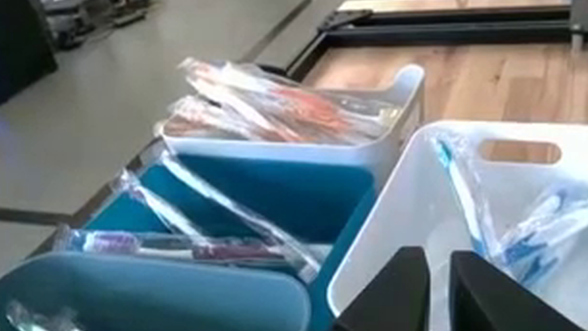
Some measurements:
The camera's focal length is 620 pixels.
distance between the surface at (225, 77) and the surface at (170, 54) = 313.7 cm
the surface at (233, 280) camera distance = 35.0 cm
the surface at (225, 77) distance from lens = 53.0 cm
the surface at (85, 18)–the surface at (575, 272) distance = 410.0 cm
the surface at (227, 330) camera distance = 36.8 cm
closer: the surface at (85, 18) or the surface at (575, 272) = the surface at (575, 272)
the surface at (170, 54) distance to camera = 356.1 cm
